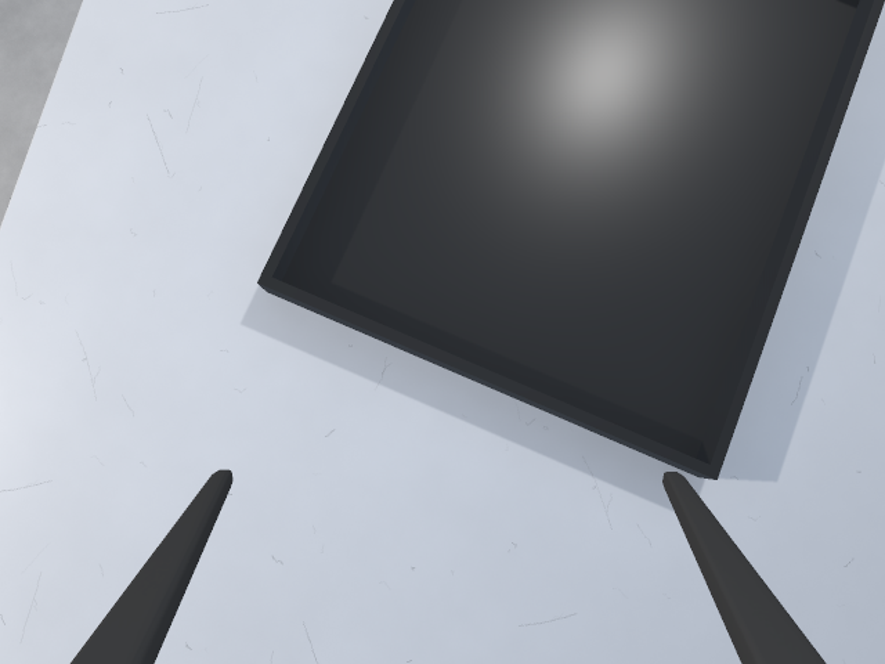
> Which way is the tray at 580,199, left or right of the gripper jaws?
Right, that's it.
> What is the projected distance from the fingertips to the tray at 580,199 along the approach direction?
I'd say 246 mm.
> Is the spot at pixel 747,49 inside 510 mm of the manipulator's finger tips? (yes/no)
Yes
